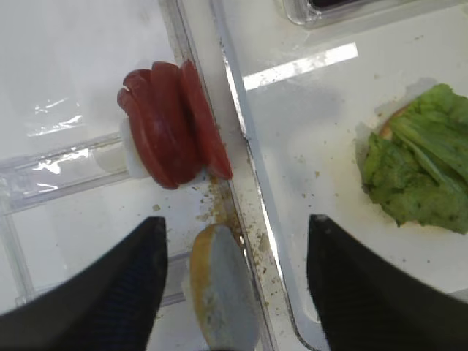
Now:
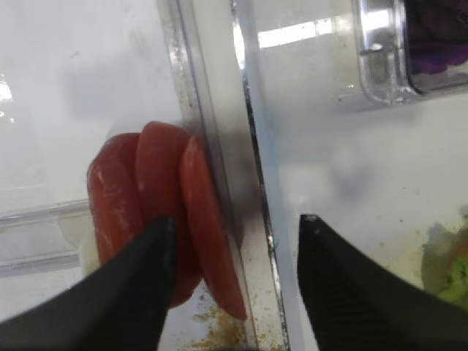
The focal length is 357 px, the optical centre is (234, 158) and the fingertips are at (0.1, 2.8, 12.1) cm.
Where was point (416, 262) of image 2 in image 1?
[351, 152]
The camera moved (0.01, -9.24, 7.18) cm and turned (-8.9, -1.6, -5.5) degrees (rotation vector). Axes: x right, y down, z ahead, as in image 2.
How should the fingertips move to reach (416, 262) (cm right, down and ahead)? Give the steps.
Match in image 1: (351, 152)
Lens distortion: small
Corrected for the turn = (351, 152) rotated by (8.9, 1.6, 5.5) degrees = (366, 108)
Parallax in y = 108 − 262 = -154 px
Pixels from centre = 108 − 158 = -50 px
Depth = (focal length × move down − pixels from centre × move ahead) ÷ parallax = (357 × (-9.24) − (-50) × 7.18) ÷ (-154) = (-3298.68 − (-359)) ÷ (-154) = -2939.68 ÷ (-154) = 19.1 cm
Right of the camera ≈ 9.6 cm
Down from the camera ≈ 5.5 cm
Offset = (right, down, depth) − fingertips = (9.6, 5.5, 19.1) − (0.1, 2.8, 12.1) = (9.5, 2.7, 7.0) cm
Between the fingers? no
